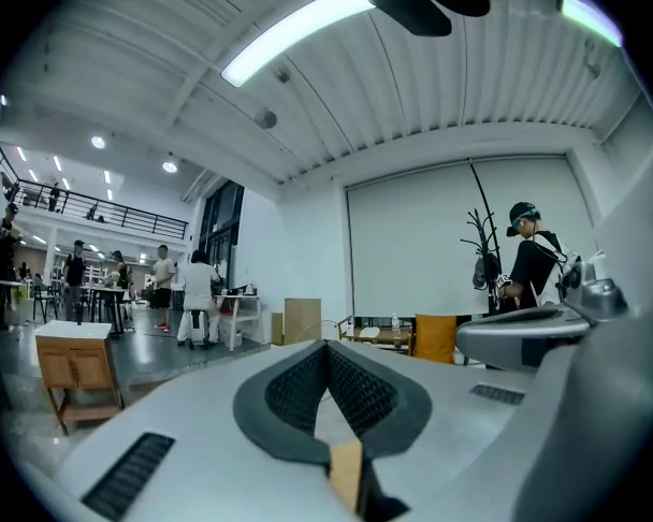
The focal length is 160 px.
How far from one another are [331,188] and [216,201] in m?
4.398

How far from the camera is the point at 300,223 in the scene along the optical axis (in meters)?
2.377

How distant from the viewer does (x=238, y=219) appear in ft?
12.288

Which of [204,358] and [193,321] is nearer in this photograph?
[204,358]

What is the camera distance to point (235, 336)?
1958mm

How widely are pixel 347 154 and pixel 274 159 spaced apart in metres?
1.026

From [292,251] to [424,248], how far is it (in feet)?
5.757

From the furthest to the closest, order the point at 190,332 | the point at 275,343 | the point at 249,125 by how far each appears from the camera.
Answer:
the point at 275,343, the point at 190,332, the point at 249,125

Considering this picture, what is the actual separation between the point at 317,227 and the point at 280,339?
171.1 cm

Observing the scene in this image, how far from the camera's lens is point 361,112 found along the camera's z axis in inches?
53.72

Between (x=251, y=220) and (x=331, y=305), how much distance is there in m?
2.317

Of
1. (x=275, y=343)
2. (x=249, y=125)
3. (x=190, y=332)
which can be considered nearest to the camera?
(x=249, y=125)

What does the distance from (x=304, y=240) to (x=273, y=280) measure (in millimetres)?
836

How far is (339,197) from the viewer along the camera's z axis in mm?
2132

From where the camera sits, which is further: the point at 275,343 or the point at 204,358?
the point at 275,343

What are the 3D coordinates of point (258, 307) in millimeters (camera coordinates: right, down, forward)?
(-978, 672, 2184)

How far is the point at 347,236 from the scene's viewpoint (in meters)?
2.118

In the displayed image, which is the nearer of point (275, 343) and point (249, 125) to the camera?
point (249, 125)

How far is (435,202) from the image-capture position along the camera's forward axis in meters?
1.665

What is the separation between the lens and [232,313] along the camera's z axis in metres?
2.215

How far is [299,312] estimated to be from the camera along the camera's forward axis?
2136 mm

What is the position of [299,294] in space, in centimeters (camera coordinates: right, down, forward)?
(-38.0, 47.1, 221.0)

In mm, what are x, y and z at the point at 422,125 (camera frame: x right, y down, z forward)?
(1131, -1602, 1417)
